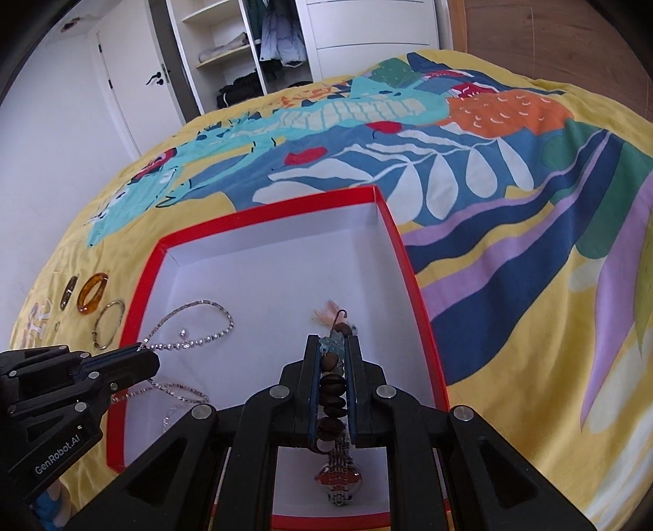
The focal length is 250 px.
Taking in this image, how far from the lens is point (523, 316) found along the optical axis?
121 mm

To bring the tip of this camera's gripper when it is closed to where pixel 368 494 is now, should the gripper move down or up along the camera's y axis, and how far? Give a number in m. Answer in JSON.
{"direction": "down", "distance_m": 0.073}

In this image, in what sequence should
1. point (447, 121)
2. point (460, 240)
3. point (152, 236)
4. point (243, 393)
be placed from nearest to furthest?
point (243, 393), point (460, 240), point (152, 236), point (447, 121)

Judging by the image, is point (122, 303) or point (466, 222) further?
point (122, 303)

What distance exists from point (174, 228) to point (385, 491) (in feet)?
1.105

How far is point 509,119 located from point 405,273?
1.104 feet

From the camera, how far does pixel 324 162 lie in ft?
0.862

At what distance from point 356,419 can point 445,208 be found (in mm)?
193

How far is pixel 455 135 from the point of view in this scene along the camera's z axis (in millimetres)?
294

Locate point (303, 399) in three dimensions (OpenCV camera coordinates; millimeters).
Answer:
(-10, 41, 78)

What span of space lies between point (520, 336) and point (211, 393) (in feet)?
0.653

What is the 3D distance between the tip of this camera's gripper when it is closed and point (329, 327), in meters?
0.031

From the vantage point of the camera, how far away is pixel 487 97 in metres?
0.301

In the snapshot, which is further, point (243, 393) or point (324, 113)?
point (324, 113)

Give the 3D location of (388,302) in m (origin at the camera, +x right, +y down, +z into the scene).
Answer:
(0.036, 0.015, 0.160)

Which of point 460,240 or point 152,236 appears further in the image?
point 152,236

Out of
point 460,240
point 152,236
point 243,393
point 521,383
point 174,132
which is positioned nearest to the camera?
point 521,383

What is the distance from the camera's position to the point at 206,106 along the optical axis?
3.581ft

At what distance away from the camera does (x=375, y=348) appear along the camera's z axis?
144 millimetres

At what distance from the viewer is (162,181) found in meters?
0.437

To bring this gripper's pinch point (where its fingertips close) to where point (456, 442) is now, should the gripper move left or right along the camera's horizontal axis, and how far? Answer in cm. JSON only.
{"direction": "right", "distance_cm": 3.4}

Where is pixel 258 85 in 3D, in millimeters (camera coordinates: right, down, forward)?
(-433, -1126, 1109)

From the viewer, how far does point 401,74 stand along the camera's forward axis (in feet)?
1.917

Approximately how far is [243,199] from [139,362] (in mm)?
217

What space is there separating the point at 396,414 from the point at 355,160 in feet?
0.858

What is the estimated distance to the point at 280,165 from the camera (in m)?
0.323

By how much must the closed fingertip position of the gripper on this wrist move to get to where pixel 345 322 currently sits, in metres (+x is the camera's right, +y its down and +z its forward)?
(0.007, -0.010, 0.024)
